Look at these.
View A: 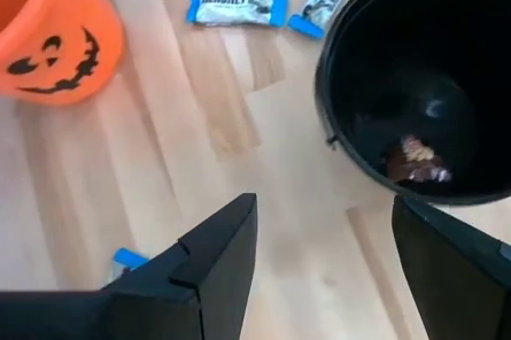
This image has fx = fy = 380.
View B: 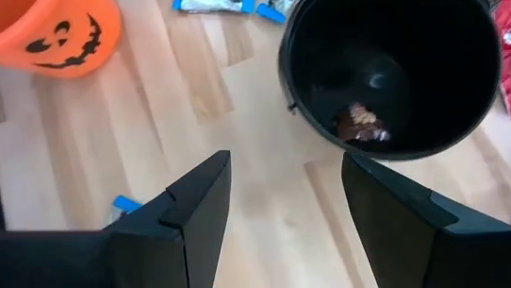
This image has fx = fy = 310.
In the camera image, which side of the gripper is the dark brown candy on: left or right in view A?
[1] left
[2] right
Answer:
[2]
